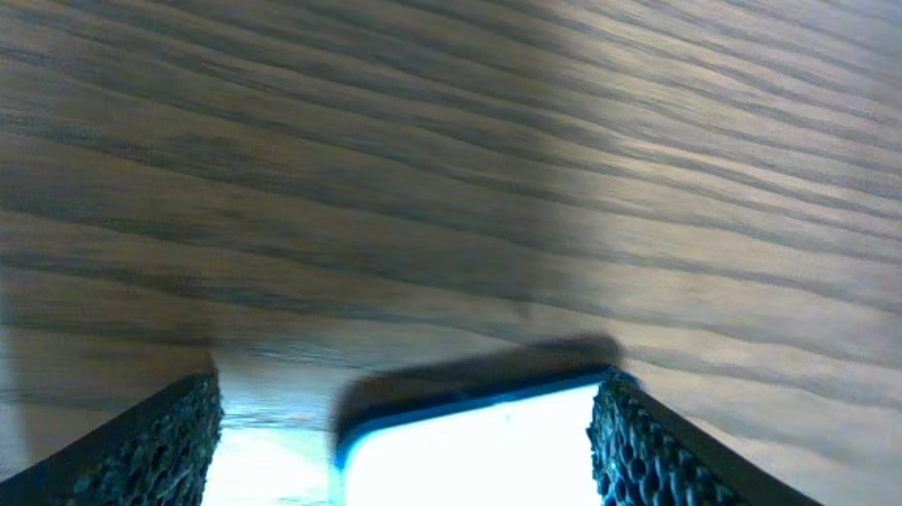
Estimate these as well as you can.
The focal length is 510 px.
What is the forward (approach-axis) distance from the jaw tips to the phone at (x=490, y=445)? Approximately 0.6 centimeters
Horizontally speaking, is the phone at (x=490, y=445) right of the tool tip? Yep
